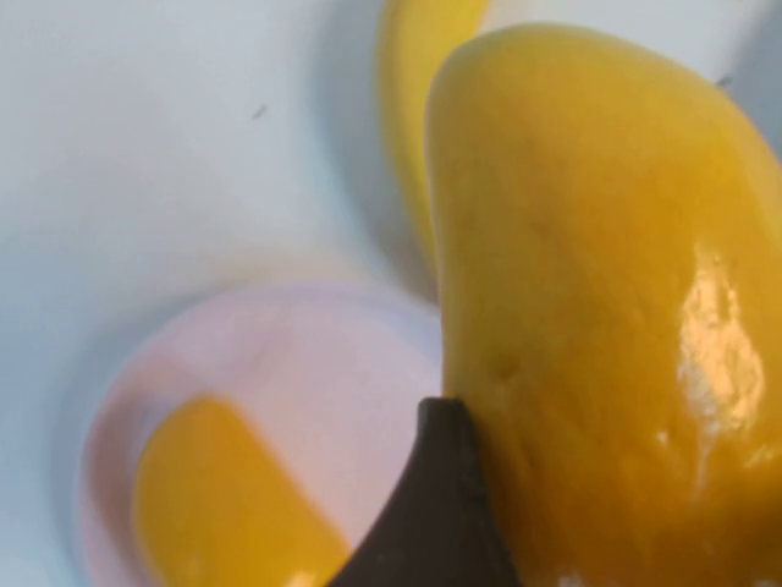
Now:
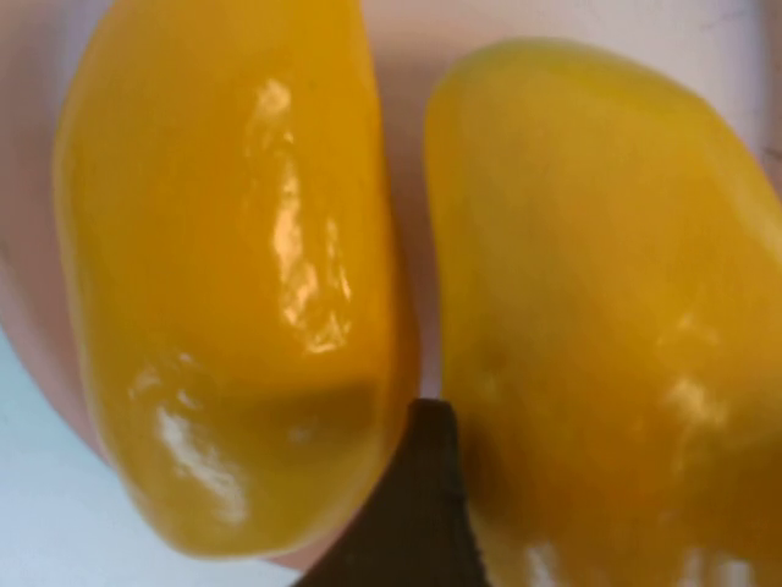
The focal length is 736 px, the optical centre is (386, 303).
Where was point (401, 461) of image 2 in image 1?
on the gripper
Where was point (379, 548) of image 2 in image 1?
on the gripper
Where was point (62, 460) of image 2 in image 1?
out of view
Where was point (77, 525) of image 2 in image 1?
out of view
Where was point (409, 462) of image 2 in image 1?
on the gripper
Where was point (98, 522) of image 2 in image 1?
out of view
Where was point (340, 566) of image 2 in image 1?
on the gripper
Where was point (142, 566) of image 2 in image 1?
out of view
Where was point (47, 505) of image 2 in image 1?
out of view
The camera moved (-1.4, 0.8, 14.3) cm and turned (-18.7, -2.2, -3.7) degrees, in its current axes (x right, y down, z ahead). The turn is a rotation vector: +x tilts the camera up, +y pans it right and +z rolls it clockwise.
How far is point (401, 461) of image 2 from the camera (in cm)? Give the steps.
Same point in image 1: it moves with the camera, so can't triangulate
Depth: about 9.1 cm
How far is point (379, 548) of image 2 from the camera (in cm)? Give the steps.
Same point in image 1: it moves with the camera, so can't triangulate
Depth: about 7.0 cm
